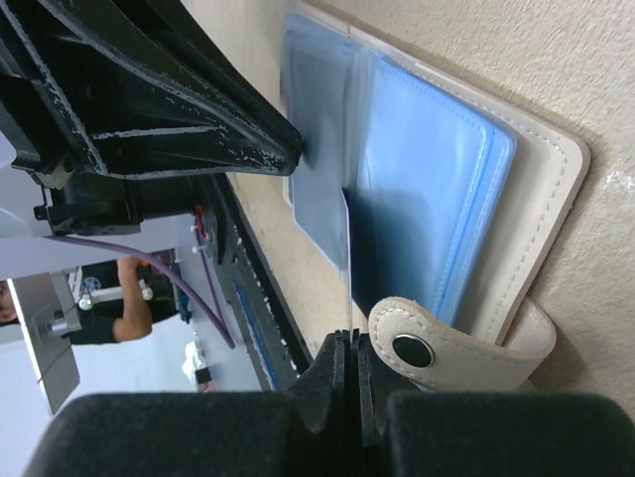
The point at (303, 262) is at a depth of 260 millimeters.
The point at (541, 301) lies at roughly 101 millimeters from the camera.
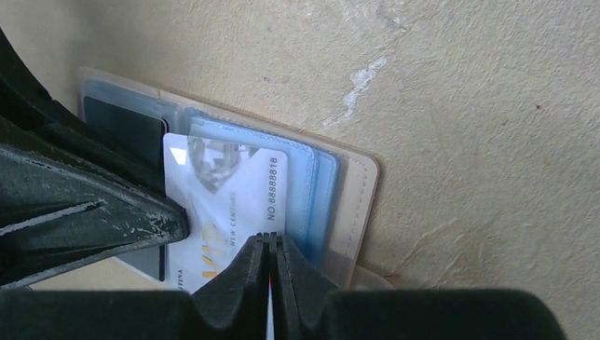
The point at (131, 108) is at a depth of 182 millimeters.
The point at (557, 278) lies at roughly 117 millimeters from the camera.
